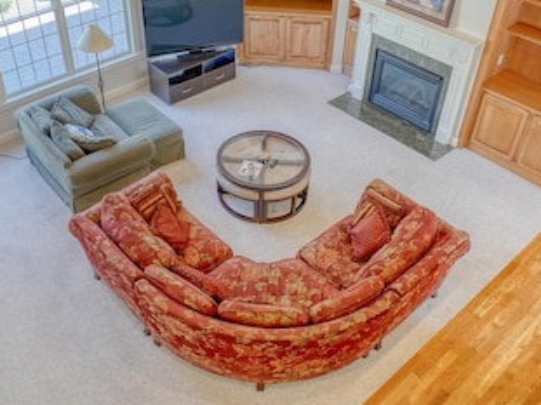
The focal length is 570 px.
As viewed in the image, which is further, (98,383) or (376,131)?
(376,131)

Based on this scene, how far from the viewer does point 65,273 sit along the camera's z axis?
5451mm

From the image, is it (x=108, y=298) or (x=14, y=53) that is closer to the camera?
(x=108, y=298)

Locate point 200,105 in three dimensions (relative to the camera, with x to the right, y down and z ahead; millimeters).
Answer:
(-983, -1368, 7770)

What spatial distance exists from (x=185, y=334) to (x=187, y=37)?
4633 mm

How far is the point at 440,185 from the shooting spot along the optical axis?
6721mm

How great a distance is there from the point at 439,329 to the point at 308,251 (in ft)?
4.32

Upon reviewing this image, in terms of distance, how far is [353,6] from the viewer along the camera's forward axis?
25.9 feet

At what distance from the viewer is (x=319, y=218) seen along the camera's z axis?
619 centimetres

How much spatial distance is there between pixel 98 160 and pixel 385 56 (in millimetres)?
3912

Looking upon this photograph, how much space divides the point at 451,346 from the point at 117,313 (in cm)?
293

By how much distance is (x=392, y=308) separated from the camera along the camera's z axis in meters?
4.43

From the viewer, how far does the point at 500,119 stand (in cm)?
678

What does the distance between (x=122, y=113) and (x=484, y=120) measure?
14.3ft

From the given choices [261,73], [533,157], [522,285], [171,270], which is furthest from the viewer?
[261,73]

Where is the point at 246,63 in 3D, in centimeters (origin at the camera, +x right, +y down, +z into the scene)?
(-39, -216, 859)

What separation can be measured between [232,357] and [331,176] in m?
3.02

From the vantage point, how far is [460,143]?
7226 mm

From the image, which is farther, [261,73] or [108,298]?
[261,73]

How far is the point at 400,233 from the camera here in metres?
4.81

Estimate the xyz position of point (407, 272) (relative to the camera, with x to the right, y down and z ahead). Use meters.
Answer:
(1.04, 0.52, 4.52)

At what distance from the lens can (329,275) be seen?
199 inches

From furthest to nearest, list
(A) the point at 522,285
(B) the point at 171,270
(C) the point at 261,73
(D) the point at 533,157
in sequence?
(C) the point at 261,73 → (D) the point at 533,157 → (A) the point at 522,285 → (B) the point at 171,270
